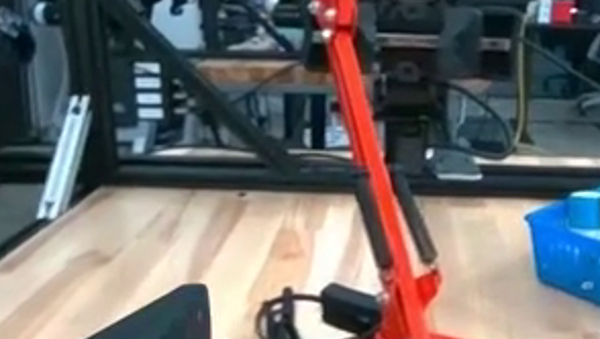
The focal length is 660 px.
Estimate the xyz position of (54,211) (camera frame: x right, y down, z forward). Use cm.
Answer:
(-25.0, 4.4, 70.5)

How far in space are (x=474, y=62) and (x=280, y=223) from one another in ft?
0.839

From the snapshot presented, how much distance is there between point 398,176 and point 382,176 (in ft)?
0.033

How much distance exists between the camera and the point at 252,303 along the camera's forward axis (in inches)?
20.31

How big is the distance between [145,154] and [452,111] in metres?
0.385

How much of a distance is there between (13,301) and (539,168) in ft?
1.917

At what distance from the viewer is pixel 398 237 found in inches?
14.14

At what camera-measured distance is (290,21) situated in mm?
1861

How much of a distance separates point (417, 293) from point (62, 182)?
49.2 cm

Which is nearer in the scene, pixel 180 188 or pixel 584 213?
pixel 584 213

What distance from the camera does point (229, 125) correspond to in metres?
0.764

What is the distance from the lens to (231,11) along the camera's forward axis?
7.170ft

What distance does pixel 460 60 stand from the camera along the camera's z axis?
1.795 ft

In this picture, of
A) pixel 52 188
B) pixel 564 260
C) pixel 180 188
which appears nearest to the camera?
pixel 564 260

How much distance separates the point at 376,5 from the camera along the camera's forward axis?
60.5cm

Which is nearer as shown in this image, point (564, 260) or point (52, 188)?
point (564, 260)

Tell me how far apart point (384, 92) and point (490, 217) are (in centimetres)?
17.9

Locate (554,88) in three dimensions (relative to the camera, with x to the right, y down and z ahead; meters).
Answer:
(1.696, -0.538, 4.322)

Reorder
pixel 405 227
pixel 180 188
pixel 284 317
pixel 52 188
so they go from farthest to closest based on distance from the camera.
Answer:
pixel 180 188
pixel 52 188
pixel 284 317
pixel 405 227

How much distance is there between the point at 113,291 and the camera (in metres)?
0.539

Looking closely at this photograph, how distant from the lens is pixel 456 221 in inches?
26.58

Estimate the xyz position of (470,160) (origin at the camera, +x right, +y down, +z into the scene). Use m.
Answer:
(0.206, -0.011, 0.787)

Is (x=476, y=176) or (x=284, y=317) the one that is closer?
(x=284, y=317)
